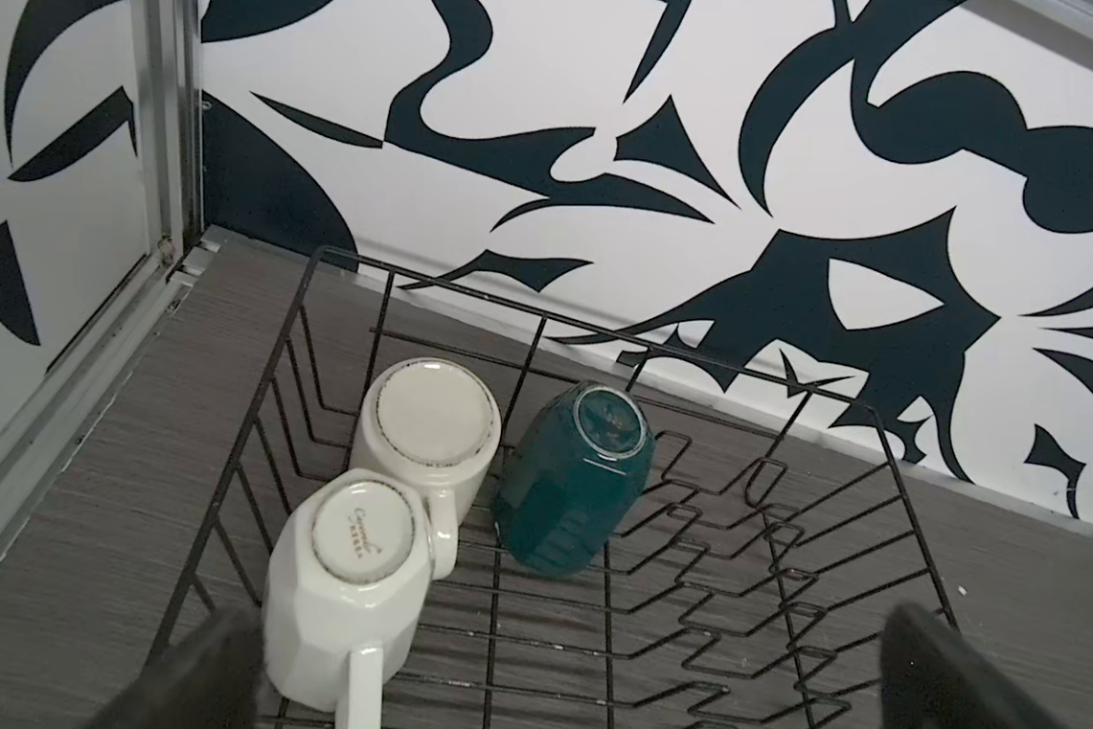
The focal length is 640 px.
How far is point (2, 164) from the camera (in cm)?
36.1
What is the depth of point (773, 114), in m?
0.482
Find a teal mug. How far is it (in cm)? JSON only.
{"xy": [576, 475], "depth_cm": 36.8}
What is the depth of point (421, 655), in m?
0.383
